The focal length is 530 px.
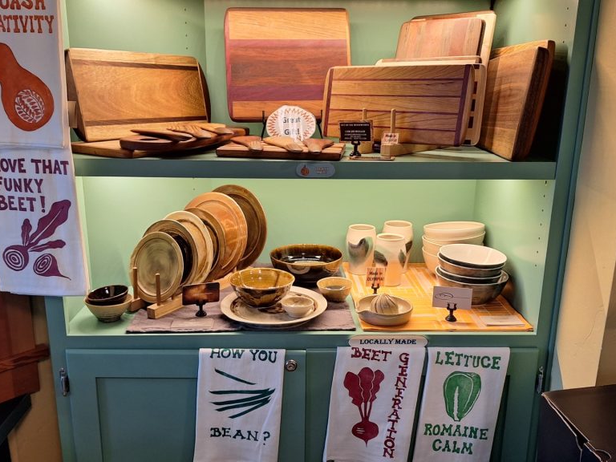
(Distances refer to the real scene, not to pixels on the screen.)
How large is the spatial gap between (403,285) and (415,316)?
23cm

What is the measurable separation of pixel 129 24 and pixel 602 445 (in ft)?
5.59

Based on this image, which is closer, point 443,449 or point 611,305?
point 611,305

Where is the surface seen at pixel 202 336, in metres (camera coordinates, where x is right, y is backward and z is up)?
(-0.30, -1.48, -0.30)

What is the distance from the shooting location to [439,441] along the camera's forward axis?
1538mm

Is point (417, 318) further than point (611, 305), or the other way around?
point (417, 318)

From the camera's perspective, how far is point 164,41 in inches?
69.1

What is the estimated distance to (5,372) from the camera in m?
1.55

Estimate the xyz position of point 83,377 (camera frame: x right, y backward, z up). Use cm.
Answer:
(-65, -151, -42)

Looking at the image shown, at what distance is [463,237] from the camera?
180cm

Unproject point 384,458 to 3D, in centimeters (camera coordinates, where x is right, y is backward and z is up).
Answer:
(22, -154, -66)

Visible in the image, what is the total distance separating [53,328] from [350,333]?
2.77ft

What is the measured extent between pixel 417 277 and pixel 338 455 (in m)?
0.67

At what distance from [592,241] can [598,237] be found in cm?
3

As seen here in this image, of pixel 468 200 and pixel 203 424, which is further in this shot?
pixel 468 200

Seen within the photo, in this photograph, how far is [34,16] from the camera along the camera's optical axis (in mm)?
1265

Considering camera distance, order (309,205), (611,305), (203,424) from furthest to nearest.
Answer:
1. (309,205)
2. (203,424)
3. (611,305)

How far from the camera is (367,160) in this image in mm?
1423

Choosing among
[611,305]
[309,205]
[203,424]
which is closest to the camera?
[611,305]

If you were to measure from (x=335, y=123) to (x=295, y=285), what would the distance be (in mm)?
548

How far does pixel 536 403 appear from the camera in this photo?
5.12 ft

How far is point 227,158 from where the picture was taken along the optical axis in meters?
1.42

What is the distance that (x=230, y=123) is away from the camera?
1871 mm
